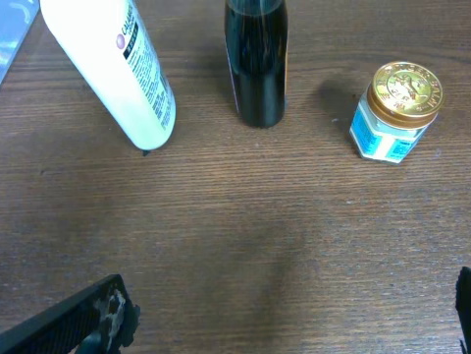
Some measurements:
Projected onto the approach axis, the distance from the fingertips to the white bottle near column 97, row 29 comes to 2.7 inches.
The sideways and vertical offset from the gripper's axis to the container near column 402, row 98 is 2.5 inches to the right and 1.5 inches up.
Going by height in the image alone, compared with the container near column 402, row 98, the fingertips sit lower.
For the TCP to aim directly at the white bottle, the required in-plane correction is 2.9 inches to the left and 2.8 inches up.
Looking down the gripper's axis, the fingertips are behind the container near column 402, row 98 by 3.7 inches.
